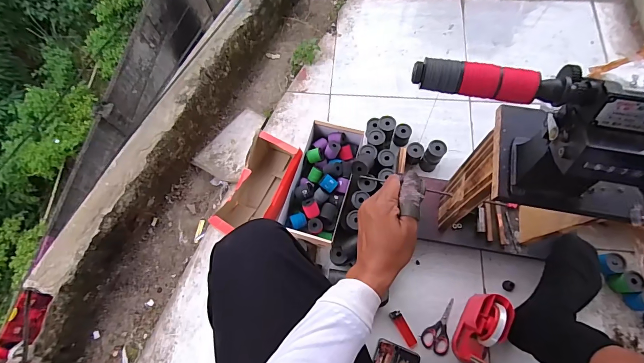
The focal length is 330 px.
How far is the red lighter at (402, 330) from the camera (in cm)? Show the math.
Edge pixels: (393, 311), (415, 346)
Actual span ~ 9.3 cm
Apparent span = sqrt((415 - 393)**2 + (346 - 311)**2) = 41 px
Distance = focal length * actual span / apparent span = 330 * 9.3 / 41 = 74.9 cm
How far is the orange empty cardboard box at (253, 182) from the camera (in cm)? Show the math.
Edge pixels: (278, 138), (223, 234)
Actual span ~ 27.3 cm
Apparent span = sqrt((278 - 223)**2 + (234 - 138)**2) = 111 px
Distance = focal length * actual span / apparent span = 330 * 27.3 / 111 = 81.2 cm
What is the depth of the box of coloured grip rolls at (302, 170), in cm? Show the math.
Edge pixels: (337, 125), (300, 238)
Actual span ~ 29.9 cm
Apparent span = sqrt((337 - 300)**2 + (238 - 125)**2) = 119 px
Distance = focal length * actual span / apparent span = 330 * 29.9 / 119 = 82.9 cm
